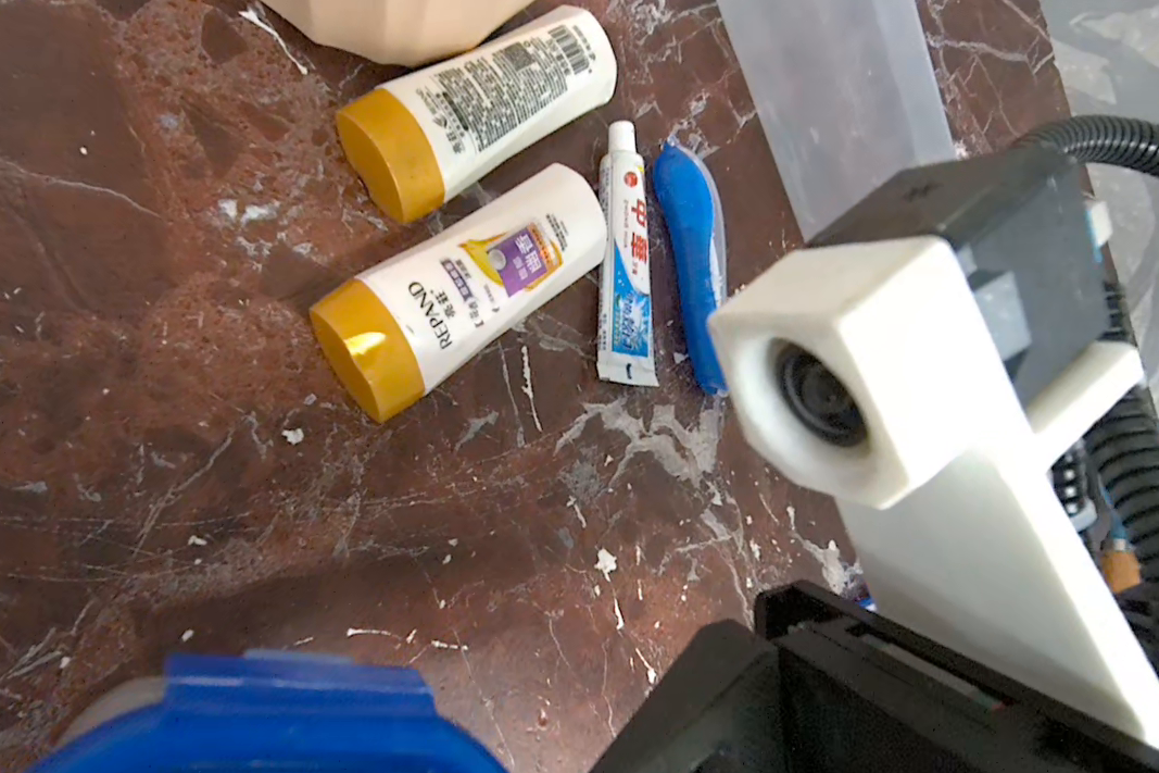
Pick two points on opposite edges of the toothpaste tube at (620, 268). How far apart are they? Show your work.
Physical size ≈ 10.6 cm
Edges: (612, 123), (628, 382)
Apparent size = √((628 - 612)² + (382 - 123)²) = 259 px
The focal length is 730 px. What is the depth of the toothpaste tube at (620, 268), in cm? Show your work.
Depth = focal length · physical size / apparent size = 730 · 10.6 / 259 = 29.9 cm
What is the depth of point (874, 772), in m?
0.130
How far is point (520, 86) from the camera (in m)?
0.275
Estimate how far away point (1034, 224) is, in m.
0.094
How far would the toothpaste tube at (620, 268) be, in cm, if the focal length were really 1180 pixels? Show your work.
Depth = focal length · physical size / apparent size = 1180 · 10.6 / 259 = 48.3 cm
